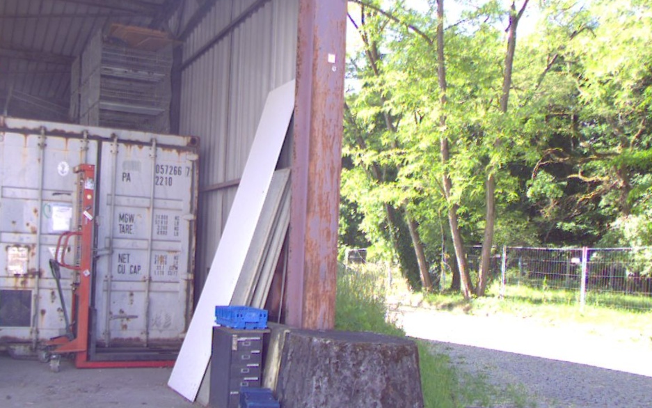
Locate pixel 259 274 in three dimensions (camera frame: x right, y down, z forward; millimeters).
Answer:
(-580, 582, 5875)

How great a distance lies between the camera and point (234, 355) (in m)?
5.21

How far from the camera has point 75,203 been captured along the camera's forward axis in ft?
23.5

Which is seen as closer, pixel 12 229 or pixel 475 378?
pixel 12 229

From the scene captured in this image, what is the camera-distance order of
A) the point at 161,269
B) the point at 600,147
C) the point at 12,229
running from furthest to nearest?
the point at 600,147 → the point at 161,269 → the point at 12,229

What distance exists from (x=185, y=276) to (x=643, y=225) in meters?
34.7

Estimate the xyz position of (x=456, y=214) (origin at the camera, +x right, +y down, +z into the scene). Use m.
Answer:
(5.05, 0.42, 28.26)

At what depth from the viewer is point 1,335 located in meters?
7.14

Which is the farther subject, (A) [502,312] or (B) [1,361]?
(A) [502,312]

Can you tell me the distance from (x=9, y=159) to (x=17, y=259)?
3.49 feet

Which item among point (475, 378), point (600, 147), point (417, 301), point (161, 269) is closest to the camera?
point (161, 269)

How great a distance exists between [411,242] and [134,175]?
20.0m

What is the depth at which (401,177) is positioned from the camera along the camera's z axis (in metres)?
24.8

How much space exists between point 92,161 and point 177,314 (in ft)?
6.97

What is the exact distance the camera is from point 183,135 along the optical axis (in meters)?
8.24

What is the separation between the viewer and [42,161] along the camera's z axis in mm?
7369

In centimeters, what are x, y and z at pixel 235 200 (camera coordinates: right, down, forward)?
(-90, -3, 678)

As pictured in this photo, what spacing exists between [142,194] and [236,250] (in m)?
2.19

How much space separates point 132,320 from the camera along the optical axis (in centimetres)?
782

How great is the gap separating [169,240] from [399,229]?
19529 mm

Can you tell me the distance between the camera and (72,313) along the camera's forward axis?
7326 mm

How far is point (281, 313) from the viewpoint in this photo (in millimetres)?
6211

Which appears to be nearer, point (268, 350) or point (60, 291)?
point (268, 350)
